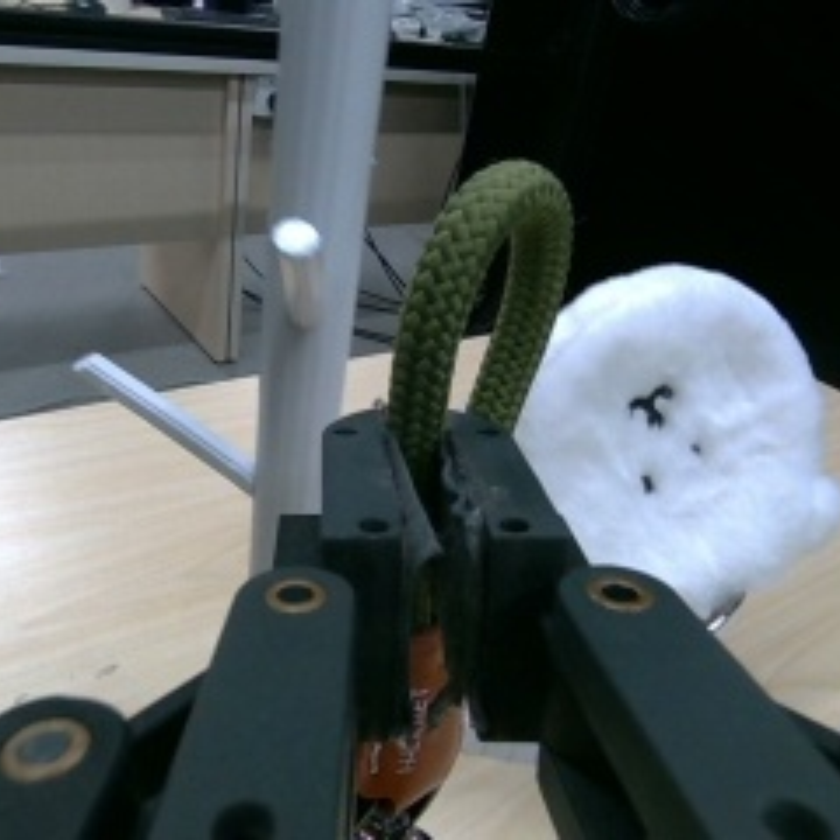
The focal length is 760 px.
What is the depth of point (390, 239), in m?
2.231
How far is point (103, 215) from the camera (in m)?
1.603
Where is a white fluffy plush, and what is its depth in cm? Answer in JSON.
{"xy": [673, 421], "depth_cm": 28.6}
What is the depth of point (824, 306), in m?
1.128
